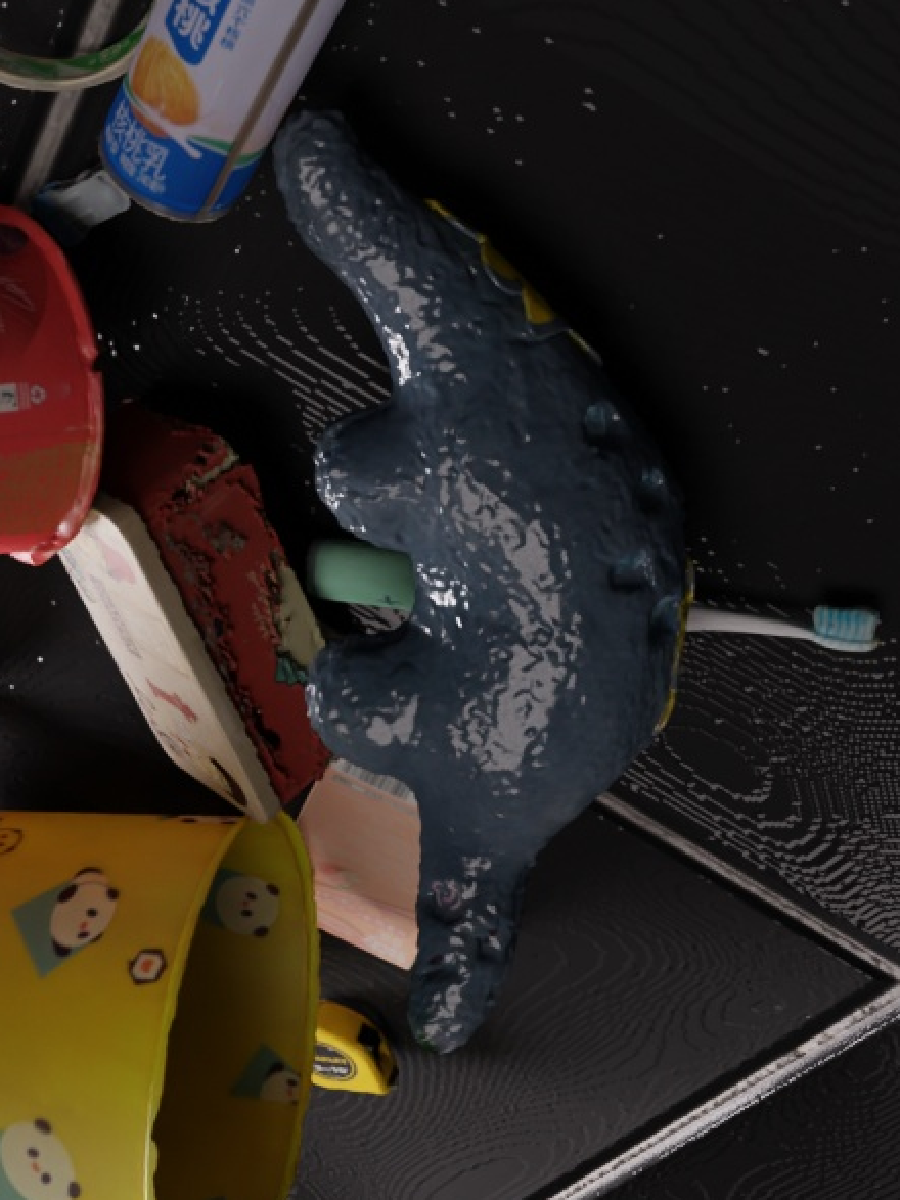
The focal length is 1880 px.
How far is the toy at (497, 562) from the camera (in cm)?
67.3
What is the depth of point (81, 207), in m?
0.683
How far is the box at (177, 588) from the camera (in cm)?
77.2
